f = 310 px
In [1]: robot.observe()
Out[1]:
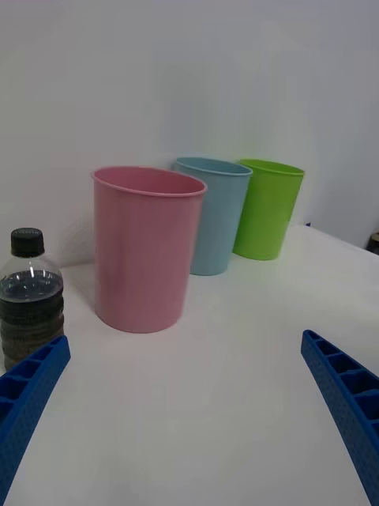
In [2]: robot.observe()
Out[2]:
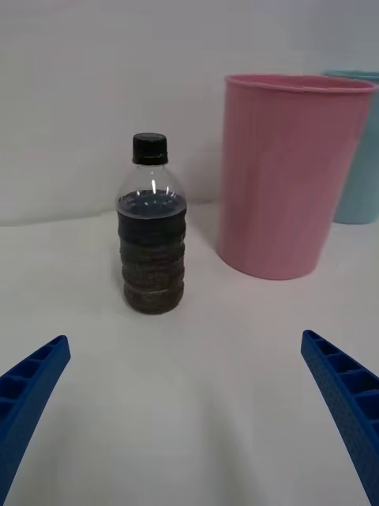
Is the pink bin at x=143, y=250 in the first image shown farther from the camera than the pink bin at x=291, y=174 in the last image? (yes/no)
yes
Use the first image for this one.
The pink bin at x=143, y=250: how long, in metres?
roughly 0.270m
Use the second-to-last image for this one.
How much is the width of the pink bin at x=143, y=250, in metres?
roughly 0.143m
